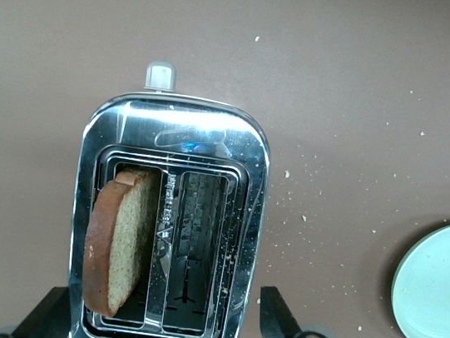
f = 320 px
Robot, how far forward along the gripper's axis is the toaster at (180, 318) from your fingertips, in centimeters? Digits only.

11.5

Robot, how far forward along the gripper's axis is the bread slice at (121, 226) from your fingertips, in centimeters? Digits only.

6.5

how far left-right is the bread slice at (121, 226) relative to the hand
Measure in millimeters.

35 to the left

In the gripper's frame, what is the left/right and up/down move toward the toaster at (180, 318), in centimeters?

0.5 to the right, 7.8 down

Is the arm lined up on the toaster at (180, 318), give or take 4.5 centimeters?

No

